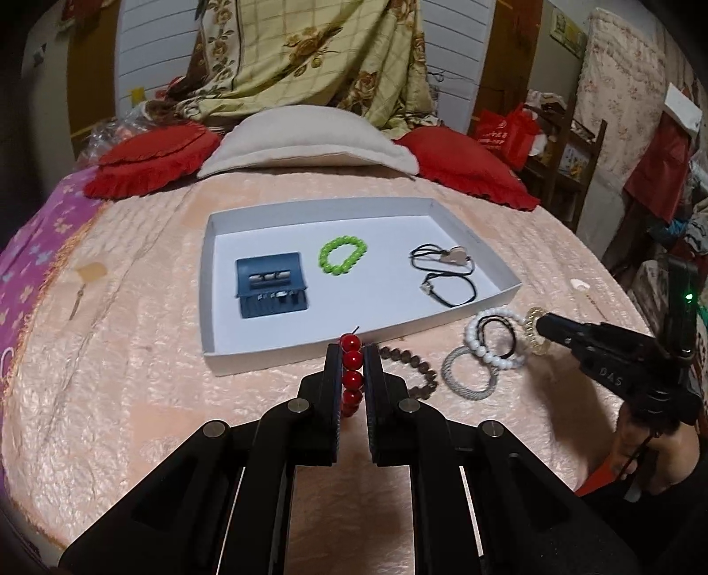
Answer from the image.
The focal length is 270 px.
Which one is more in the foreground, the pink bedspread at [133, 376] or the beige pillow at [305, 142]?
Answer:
pink bedspread
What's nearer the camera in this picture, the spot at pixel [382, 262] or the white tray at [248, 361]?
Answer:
white tray at [248, 361]
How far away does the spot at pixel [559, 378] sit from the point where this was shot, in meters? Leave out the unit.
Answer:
0.220
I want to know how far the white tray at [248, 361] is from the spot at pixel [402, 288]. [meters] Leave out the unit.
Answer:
0.176
